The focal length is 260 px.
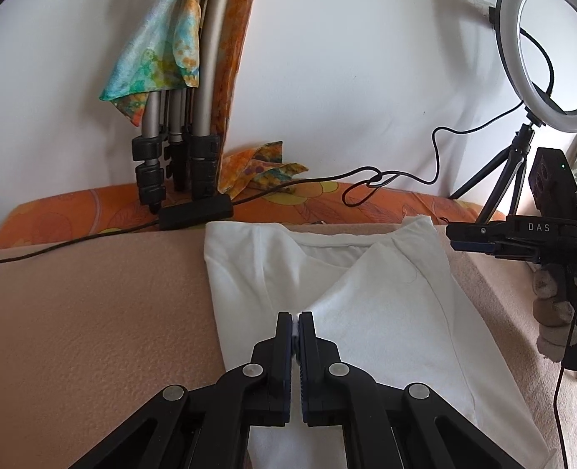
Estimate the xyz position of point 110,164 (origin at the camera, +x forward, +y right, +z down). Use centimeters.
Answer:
(24.0, -20.6, -8.6)

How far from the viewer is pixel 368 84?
0.805 feet

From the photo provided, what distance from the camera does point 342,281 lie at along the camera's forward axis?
17.8 cm

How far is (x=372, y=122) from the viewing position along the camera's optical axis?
0.28m

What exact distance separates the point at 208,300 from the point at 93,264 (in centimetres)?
10.8

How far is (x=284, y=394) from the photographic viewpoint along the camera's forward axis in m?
0.07

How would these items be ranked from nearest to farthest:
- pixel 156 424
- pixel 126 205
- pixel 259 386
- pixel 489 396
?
pixel 156 424 → pixel 259 386 → pixel 489 396 → pixel 126 205

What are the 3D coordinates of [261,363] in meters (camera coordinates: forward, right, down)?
(0.084, -0.010, 0.046)

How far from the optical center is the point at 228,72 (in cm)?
17.0

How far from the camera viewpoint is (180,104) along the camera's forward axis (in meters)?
0.18

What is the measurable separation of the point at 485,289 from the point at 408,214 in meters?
0.14

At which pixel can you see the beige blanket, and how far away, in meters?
(91,330), 0.124 meters

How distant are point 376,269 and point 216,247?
0.12m

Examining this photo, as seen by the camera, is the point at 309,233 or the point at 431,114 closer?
the point at 309,233

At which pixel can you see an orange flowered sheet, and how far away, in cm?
(321, 197), 29.6 cm

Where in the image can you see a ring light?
[559,55]

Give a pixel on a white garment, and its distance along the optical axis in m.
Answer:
(383, 310), 0.174 m

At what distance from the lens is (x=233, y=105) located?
0.760 ft

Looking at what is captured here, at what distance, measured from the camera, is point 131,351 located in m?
0.12

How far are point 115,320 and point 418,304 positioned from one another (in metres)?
0.23

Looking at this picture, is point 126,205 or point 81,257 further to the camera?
point 126,205
